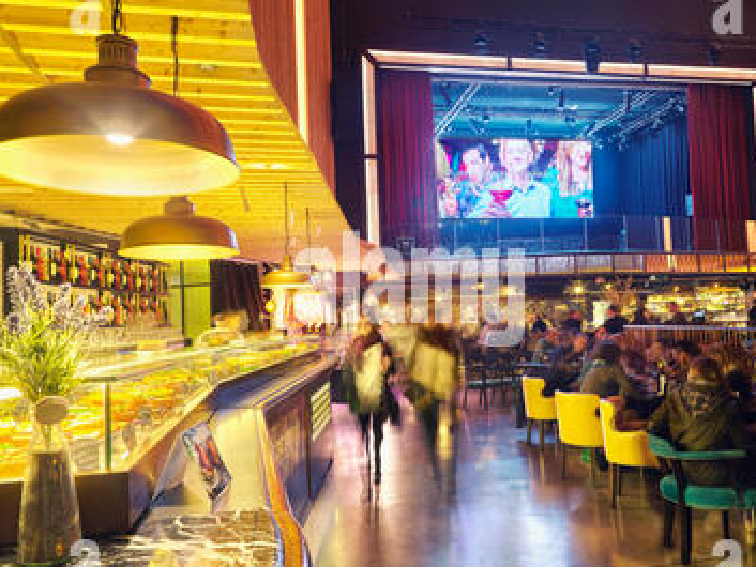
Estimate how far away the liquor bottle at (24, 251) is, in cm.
646.5
